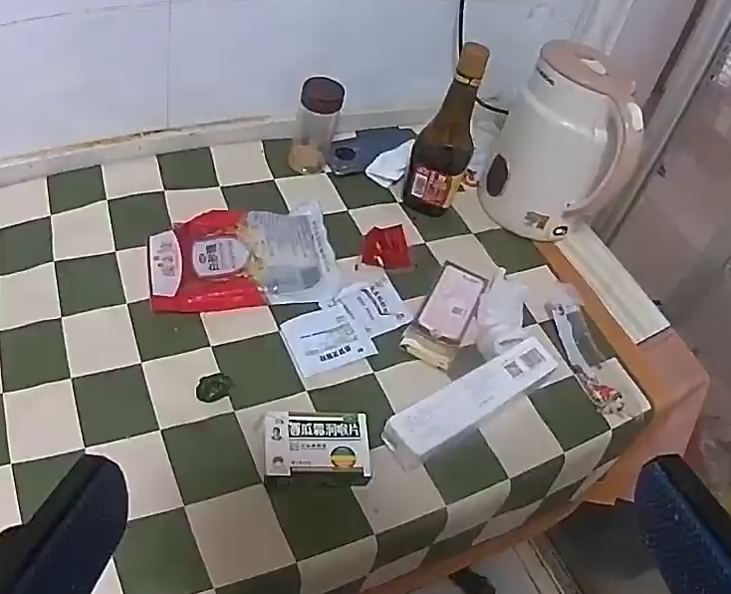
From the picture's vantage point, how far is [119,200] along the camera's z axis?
2.077 ft

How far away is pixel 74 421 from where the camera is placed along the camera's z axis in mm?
459

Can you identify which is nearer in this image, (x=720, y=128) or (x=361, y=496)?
(x=361, y=496)

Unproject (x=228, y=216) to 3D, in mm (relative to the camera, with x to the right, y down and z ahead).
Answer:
(-150, -87, 648)

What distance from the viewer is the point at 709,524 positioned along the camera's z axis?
7.3cm

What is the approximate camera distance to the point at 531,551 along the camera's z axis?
4.142 ft

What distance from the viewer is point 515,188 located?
739mm

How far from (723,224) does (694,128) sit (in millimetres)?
152

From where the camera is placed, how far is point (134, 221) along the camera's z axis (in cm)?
61.9

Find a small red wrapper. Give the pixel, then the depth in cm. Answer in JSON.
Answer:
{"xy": [386, 244], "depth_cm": 68.1}

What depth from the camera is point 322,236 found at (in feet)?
2.158

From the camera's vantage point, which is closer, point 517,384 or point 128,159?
point 517,384

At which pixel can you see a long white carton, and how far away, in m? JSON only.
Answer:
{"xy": [471, 406], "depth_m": 0.544}

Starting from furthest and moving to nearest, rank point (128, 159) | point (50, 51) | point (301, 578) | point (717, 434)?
point (717, 434) > point (128, 159) > point (50, 51) > point (301, 578)

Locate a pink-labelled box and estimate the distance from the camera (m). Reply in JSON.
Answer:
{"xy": [446, 314], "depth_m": 0.627}

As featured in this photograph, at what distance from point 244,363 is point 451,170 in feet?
1.149

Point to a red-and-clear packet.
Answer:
[227,259]

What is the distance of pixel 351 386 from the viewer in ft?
1.811

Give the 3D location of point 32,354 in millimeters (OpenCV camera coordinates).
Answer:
(-299, 53, 486)

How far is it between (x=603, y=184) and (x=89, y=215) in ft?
1.945

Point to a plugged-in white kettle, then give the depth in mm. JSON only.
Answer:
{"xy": [561, 159], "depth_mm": 680}

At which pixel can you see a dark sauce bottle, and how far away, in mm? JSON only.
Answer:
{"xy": [443, 140], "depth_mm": 707}

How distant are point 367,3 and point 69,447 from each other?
603mm
